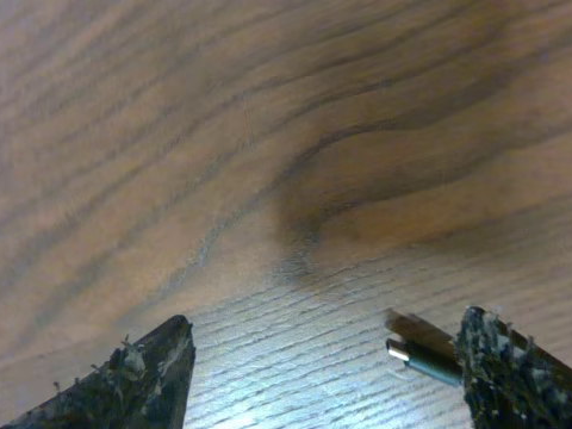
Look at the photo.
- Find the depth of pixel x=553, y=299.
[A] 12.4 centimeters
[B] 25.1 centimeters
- [A] 12.4 centimeters
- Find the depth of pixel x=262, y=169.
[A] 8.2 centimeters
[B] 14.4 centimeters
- [B] 14.4 centimeters
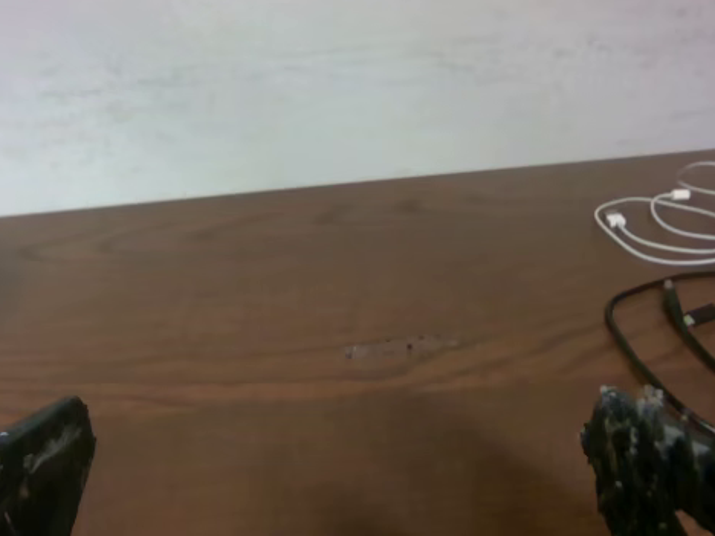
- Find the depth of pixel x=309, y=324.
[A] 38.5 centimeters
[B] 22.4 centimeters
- [A] 38.5 centimeters
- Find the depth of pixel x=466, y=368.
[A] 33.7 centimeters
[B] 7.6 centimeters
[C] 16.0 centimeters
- [A] 33.7 centimeters
